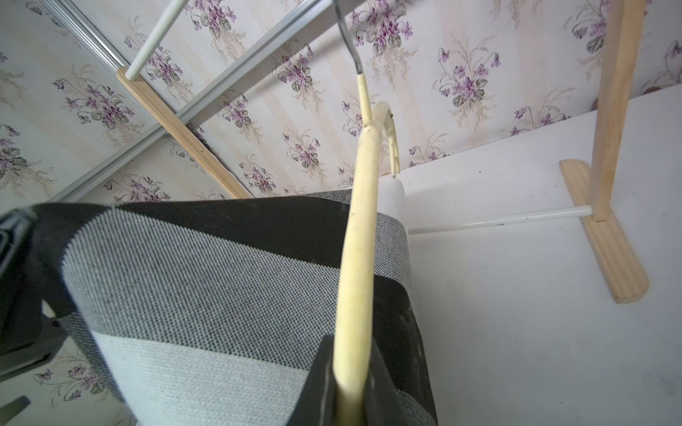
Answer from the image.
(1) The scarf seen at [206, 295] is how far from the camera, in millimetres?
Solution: Its depth is about 127 mm.
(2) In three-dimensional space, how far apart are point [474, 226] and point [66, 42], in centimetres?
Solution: Just about 98.3 cm.
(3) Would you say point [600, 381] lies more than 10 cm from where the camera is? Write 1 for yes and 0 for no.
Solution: 1
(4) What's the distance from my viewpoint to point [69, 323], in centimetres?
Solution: 12.8 cm, roughly.
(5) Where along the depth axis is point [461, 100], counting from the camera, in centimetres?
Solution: Around 51.7 cm.
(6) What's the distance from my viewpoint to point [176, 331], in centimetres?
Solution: About 11.7 cm from the camera.
